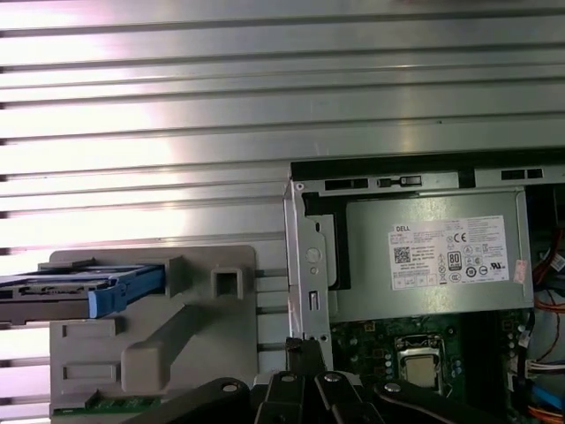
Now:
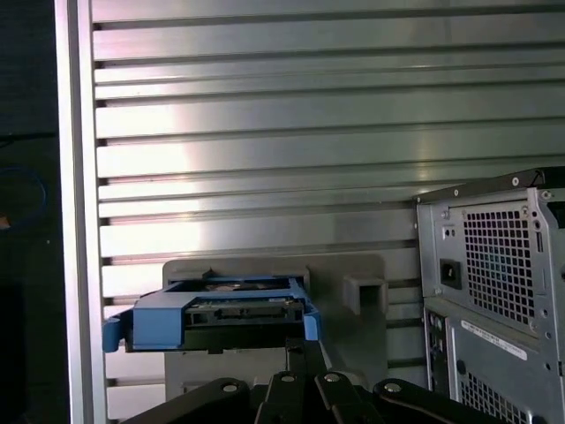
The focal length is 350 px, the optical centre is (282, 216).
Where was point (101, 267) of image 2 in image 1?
out of view
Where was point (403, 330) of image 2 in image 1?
[277, 316]
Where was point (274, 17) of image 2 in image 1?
[161, 27]
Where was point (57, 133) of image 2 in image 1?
hidden
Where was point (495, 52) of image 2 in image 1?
[367, 58]
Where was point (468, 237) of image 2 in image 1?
hidden
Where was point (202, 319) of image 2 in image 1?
[10, 293]
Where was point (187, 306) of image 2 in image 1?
[7, 284]
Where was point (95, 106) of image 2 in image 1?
out of view
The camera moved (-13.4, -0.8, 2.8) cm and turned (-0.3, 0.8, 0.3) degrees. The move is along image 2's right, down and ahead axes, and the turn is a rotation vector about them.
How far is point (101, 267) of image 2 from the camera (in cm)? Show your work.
Same point in image 1: out of view, so can't triangulate
Depth by eye ~ 34.8 cm
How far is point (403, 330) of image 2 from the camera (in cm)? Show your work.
Same point in image 1: (277, 316)
Lens distortion: small
With the camera's turn undone = (277, 316) rotated by (0.3, -0.8, -0.3) degrees = (273, 314)
Shift in x = 273 - 403 = -130 px
Pixels from centre = 273 - 282 = -9 px
Depth = (focal length * move right - pixels from centre * move ahead) / shift = (350 * (-13.4) - (-9) * 2.8) / (-130) = (-4690 - (-25.2)) / (-130) = -4664.8 / (-130) = 35.9 cm
